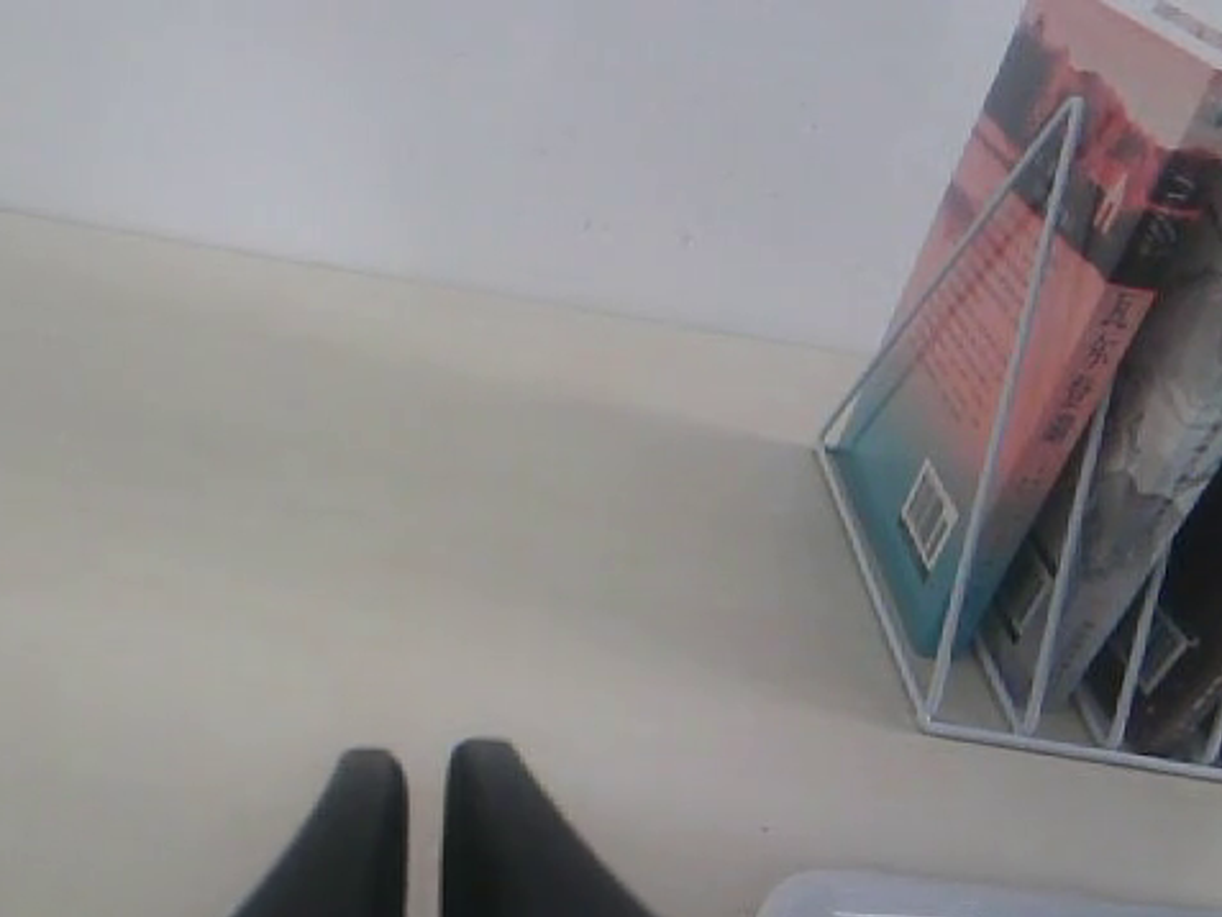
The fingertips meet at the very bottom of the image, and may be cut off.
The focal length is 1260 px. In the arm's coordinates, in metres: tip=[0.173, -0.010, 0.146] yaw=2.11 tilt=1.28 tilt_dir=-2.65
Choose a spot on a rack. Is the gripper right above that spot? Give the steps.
Rack: at (1087, 731)
Going straight down, the gripper lands: below the image
Offset right in the image ≈ 0.268 m
Offset up in the image ≈ 0.245 m
Image right, in the arm's axes = (cos(yaw), sin(yaw)) = (cos(2.11), sin(2.11)) = (-0.513, 0.858)
Image up, in the arm's axes = (-sin(yaw), cos(yaw)) = (-0.858, -0.513)
Move = offset right * image right + offset up * image up = 0.268 * (-0.513, 0.858) + 0.245 * (-0.858, -0.513) = (-0.348, 0.104) m
Target = tip + move = (0.173, -0.010) + (-0.348, 0.104) = (-0.175, 0.094) m
Distance to move = sqrt((-0.348)^2 + 0.104^2) = 0.363 m
Lined up (within 0.02 m)? 0.363 >= 0.02, so no
